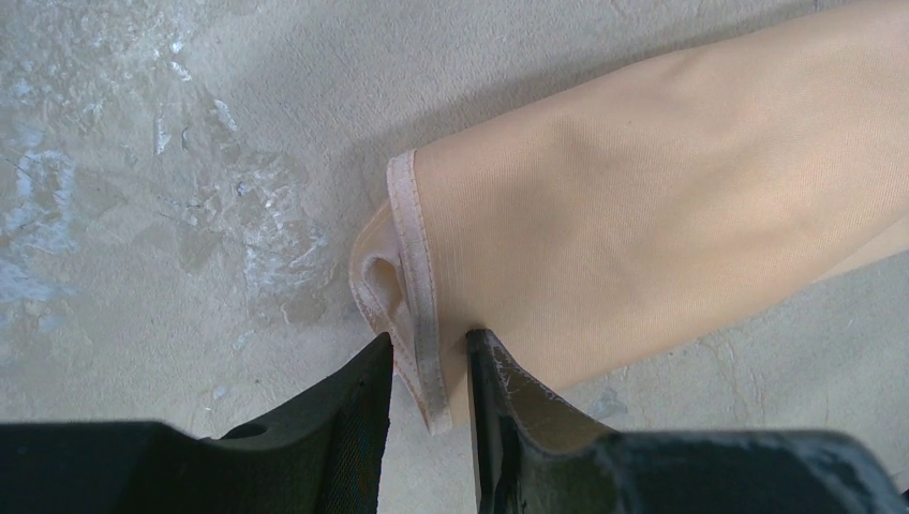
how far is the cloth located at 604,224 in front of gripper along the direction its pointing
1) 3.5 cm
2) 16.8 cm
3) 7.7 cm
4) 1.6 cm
4
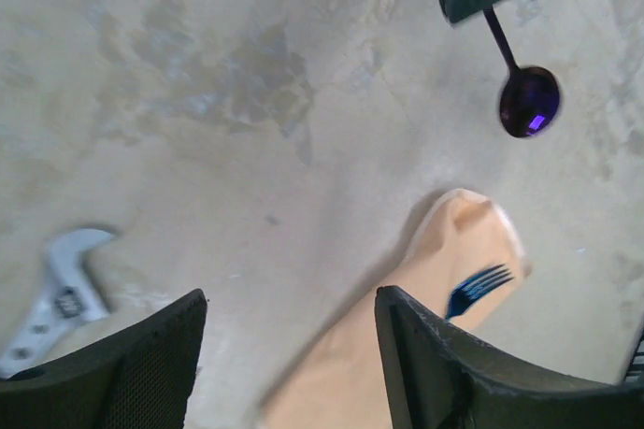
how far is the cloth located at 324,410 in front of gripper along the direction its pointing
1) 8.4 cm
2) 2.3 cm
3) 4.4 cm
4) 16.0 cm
2
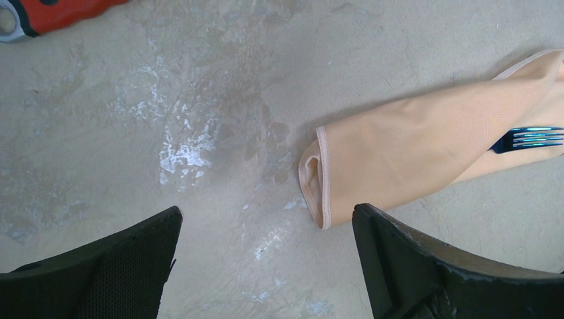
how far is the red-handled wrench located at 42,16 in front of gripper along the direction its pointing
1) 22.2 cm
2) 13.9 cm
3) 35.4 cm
2
